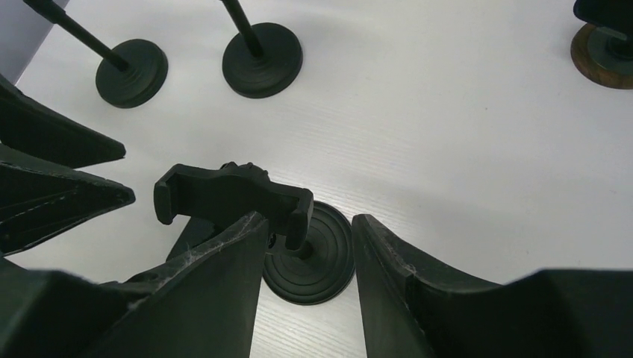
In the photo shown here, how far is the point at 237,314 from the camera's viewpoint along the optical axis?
9.4 cm

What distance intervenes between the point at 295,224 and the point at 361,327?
225 millimetres

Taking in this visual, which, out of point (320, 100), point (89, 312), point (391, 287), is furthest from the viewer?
point (320, 100)

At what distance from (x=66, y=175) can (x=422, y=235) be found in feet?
1.03

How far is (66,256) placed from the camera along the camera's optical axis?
1.383 feet

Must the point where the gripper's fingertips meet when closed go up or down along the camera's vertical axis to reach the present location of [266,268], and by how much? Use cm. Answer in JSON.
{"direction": "down", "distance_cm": 8.2}

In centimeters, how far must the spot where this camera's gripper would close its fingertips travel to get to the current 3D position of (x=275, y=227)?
2.8

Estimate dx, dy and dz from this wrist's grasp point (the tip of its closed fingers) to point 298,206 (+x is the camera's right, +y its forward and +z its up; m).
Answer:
(-0.005, 0.008, 0.004)

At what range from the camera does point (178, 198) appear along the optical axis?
0.17 m

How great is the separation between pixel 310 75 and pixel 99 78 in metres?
0.32

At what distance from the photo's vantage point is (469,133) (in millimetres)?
362

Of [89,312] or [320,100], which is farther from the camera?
[320,100]

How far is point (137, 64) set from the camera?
46.9 centimetres

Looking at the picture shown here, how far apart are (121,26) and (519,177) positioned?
0.62 meters

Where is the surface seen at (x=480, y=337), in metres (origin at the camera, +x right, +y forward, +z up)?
(0.024, 0.045, -0.023)

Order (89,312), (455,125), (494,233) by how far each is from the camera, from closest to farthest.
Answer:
(89,312) → (494,233) → (455,125)

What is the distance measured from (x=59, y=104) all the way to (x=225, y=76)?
0.942 ft

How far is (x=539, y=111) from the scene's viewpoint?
354 millimetres

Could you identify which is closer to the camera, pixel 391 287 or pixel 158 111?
pixel 391 287

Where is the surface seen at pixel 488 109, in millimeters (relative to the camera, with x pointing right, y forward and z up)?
(200, 366, 78)

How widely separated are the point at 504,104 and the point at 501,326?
0.39 meters

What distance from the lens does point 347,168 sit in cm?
37.9

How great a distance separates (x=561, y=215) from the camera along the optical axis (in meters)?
0.32

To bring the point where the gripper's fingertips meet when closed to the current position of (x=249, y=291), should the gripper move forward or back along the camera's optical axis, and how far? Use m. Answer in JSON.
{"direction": "back", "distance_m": 0.038}

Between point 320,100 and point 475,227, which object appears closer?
point 475,227

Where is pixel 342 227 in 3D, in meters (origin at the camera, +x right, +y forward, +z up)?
(0.031, 0.349, -0.054)

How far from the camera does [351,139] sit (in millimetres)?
388
